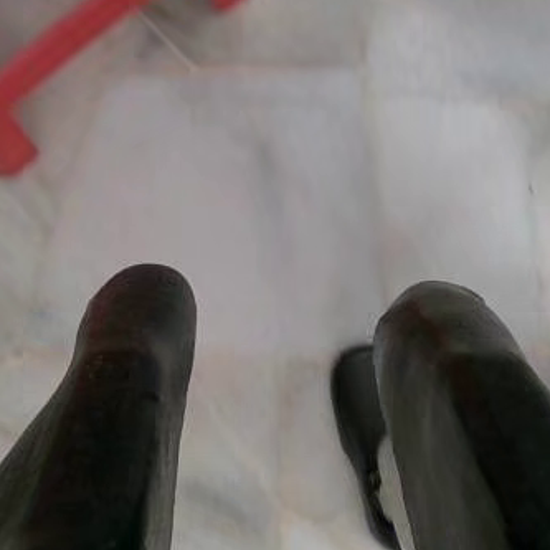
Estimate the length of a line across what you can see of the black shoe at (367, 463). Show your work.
Real span ≈ 19.4 cm
Opposite edges: (347, 350), (383, 545)
Span in pixels = √((383 - 347)² + (545 - 350)²) = 198 px
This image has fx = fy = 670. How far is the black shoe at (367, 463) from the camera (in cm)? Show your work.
Distance = focal length × real span / span in pixels = 670 × 19.4 / 198 = 65.6 cm
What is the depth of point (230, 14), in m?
0.69
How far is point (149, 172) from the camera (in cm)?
69.2
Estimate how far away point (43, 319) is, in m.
0.69
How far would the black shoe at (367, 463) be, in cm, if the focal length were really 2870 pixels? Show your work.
Distance = focal length × real span / span in pixels = 2870 × 19.4 / 198 = 281.2 cm
